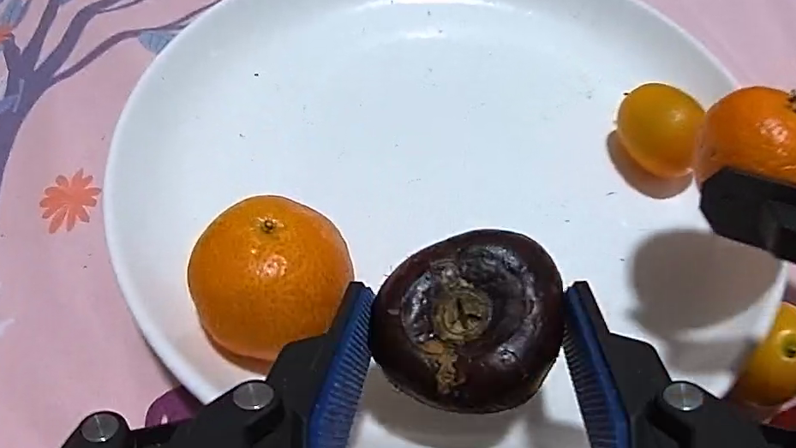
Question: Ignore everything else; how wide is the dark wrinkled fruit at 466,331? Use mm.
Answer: Roughly 41mm

